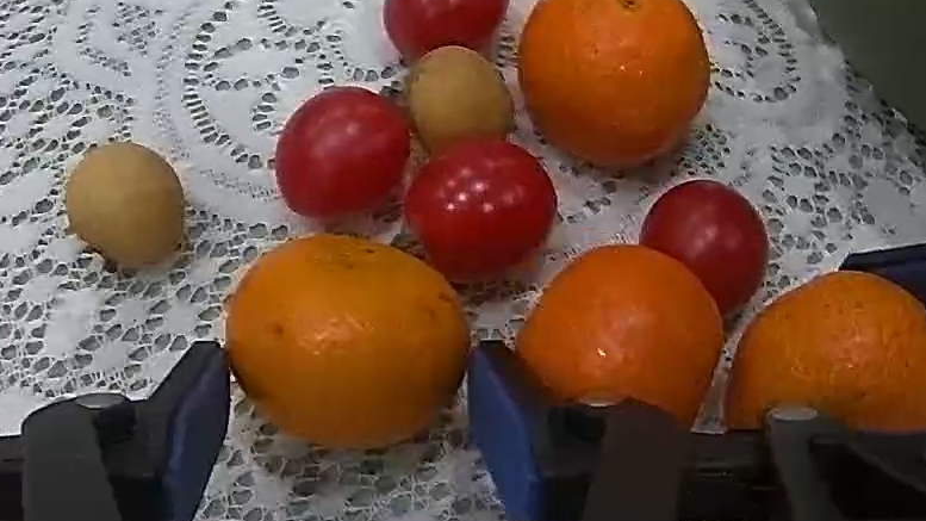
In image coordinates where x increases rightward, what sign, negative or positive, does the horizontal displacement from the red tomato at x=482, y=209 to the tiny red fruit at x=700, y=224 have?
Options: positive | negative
positive
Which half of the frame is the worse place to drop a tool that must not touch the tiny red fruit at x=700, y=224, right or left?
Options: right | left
right
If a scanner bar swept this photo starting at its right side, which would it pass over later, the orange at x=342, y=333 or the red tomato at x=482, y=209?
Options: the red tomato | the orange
the orange
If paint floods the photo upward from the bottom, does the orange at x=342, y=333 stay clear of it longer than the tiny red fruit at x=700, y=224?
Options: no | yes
no
